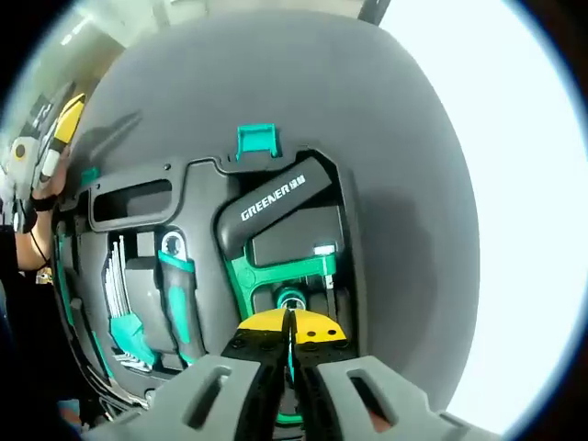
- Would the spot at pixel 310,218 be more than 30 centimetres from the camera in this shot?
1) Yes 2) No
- 2
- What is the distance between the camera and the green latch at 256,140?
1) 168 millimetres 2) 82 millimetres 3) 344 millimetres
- 1
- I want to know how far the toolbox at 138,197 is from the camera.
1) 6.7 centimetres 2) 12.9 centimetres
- 2
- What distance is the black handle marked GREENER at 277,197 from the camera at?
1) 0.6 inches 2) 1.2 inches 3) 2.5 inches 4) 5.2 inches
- 4
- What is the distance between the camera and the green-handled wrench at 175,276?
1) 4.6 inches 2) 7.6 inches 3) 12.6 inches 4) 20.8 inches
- 1
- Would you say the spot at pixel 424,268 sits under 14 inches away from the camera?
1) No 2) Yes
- 2
